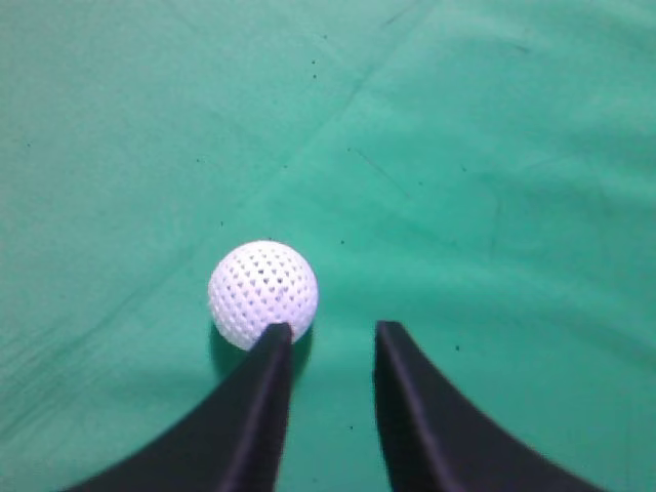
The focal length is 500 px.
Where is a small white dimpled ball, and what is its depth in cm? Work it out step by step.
Pixel: (262, 284)
Opposite edges: (209, 303), (317, 283)
Apparent size = √((317 − 209)² + (303 − 283)²) = 110 px
Real size ≈ 3.8 cm
Depth = focal length × real size / apparent size = 500 × 3.8 / 110 = 17.3 cm
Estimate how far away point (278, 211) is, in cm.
20.7
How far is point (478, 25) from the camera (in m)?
0.22
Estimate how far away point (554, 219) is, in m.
0.21
